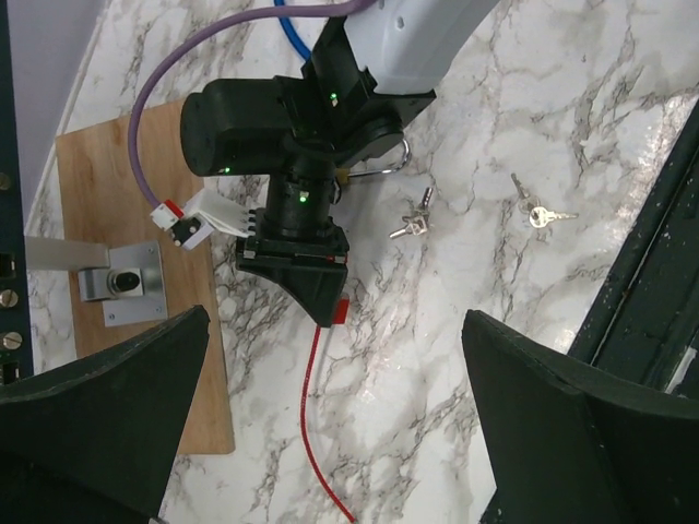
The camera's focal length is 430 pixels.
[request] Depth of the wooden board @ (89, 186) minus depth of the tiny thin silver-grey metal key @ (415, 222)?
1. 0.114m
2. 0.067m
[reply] 1
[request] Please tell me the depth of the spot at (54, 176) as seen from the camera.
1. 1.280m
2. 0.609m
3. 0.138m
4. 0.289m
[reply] 2
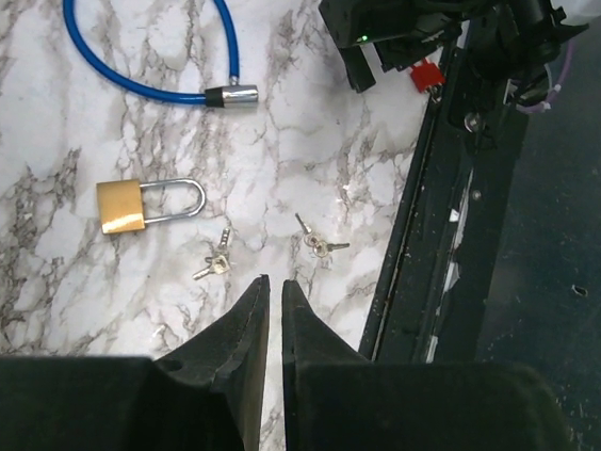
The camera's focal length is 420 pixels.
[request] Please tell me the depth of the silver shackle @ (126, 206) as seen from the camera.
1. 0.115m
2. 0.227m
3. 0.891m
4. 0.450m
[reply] 4
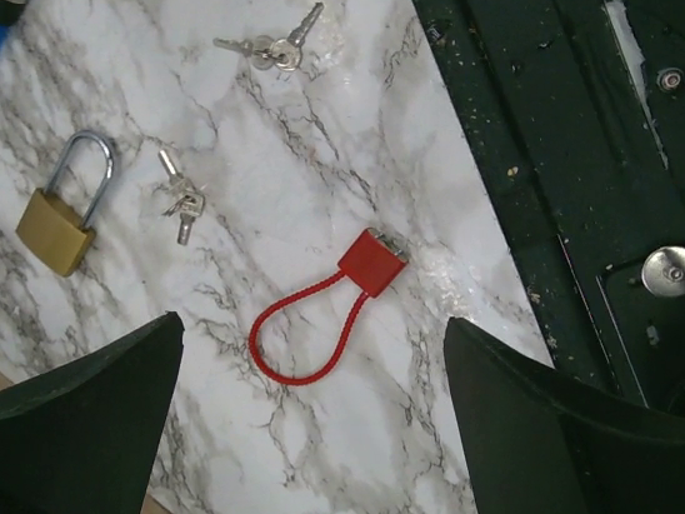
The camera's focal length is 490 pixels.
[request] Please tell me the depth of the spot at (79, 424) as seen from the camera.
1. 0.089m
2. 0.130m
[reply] 1
